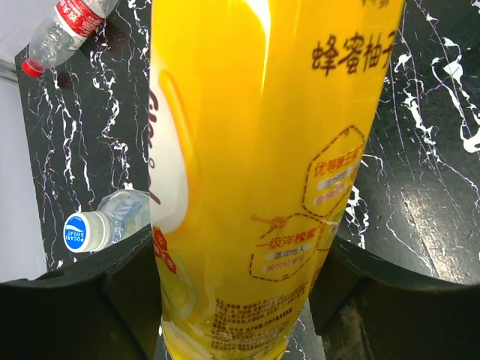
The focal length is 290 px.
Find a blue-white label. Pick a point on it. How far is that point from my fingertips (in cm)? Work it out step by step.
Where the fingertips would meet: pixel (237, 220), depth ≈ 14.9 cm
Blue-white label: pixel (76, 232), depth ≈ 21.5 cm
Forward = object depth - fingertip depth = 21.5 - 14.9 = 6.6 cm
Right of the fingertips ≈ -12.0 cm
Down from the fingertips ≈ 1.7 cm
Distance = √(forward² + right² + down²) = √(6.6² + (-12.0)² + 1.7²) = 13.8 cm
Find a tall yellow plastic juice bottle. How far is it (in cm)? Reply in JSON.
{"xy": [265, 86], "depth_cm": 5.8}
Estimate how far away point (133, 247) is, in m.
0.099
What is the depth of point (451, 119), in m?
0.287
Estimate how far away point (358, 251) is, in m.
0.096
